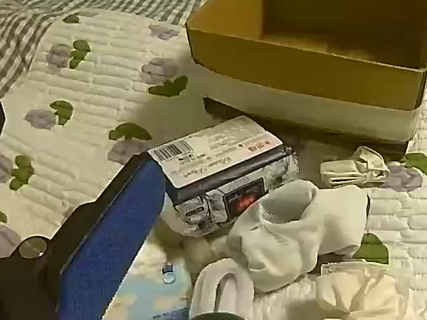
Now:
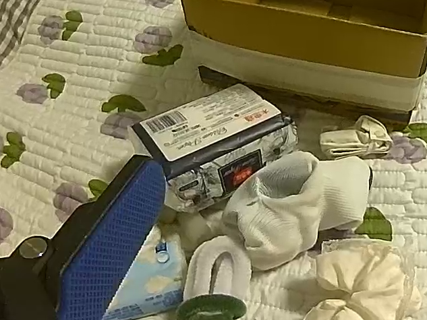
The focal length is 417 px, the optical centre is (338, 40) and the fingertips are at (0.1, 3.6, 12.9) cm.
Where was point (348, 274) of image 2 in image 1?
[346, 295]
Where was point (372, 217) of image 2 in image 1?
[369, 242]
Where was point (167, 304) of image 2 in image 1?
out of view
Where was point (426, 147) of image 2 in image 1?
[422, 176]
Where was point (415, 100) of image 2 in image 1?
[411, 131]
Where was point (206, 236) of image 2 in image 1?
[210, 258]
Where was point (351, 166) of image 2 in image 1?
[349, 195]
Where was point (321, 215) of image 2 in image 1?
[320, 240]
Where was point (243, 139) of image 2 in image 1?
[246, 167]
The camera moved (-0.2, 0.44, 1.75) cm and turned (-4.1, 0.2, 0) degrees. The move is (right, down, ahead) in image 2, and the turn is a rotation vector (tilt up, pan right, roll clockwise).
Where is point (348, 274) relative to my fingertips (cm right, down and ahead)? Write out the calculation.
Match in image 1: (346, 295)
Lens distortion: too large to triangulate
Estimated depth ≈ 21.3 cm
Right of the camera ≈ 0.6 cm
Down from the camera ≈ 13.5 cm
From the fingertips = (right, down, depth) - fingertips = (0.6, 13.5, 21.3) - (0.1, 3.6, 12.9) = (0.5, 9.9, 8.4) cm
Would the fingertips close on that exact spot? no
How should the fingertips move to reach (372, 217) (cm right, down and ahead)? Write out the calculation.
Match in image 1: (369, 242)
Lens distortion: too large to triangulate
Estimated depth ≈ 29.9 cm
Right of the camera ≈ 2.6 cm
Down from the camera ≈ 13.5 cm
From the fingertips = (right, down, depth) - fingertips = (2.6, 13.5, 29.9) - (0.1, 3.6, 12.9) = (2.5, 9.9, 17.0) cm
Would the fingertips close on that exact spot? no
